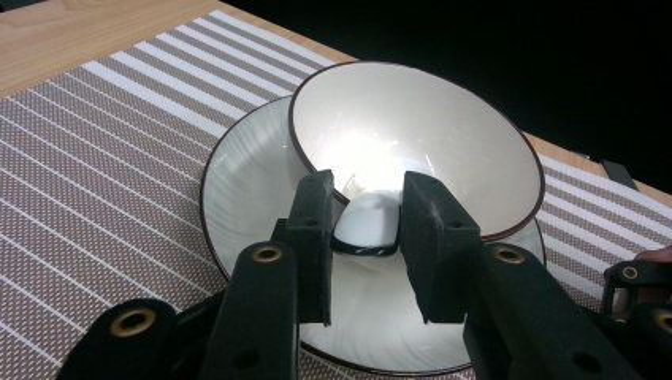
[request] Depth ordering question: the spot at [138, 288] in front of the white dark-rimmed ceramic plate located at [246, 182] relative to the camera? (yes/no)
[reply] Yes.
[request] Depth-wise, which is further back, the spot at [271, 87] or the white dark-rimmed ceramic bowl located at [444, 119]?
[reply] spot at [271, 87]
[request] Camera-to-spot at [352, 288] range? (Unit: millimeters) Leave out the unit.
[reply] 167
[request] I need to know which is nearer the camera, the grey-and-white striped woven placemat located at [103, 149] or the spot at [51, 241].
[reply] spot at [51, 241]
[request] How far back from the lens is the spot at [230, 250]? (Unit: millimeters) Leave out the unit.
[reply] 151
